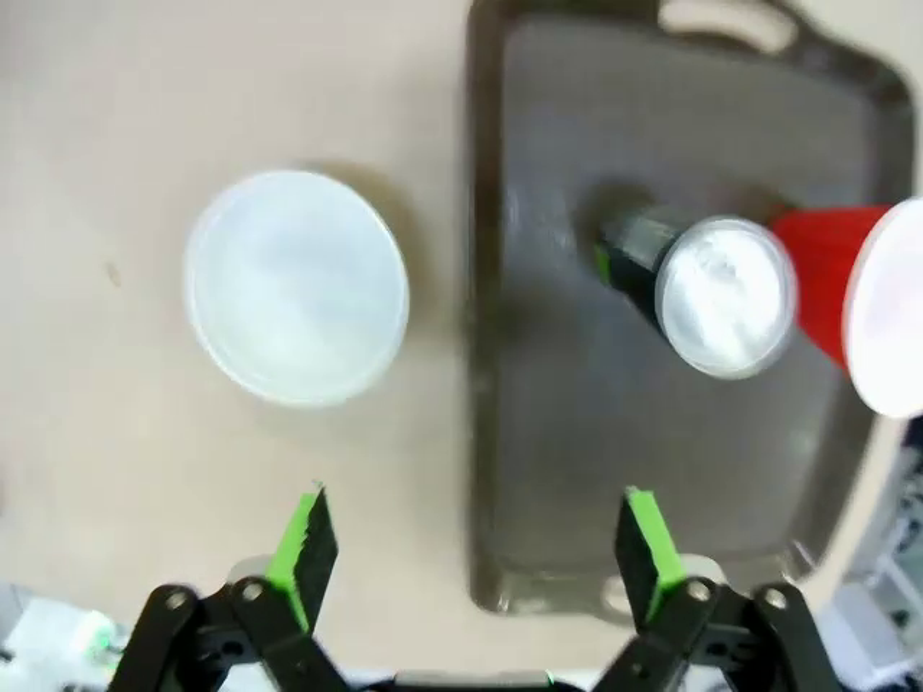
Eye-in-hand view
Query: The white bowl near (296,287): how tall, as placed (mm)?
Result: approximately 44 mm
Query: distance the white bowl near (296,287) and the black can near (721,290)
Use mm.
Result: approximately 220 mm
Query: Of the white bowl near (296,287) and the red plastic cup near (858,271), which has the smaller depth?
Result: the red plastic cup
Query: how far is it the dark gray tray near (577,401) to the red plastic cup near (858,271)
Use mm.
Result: approximately 178 mm
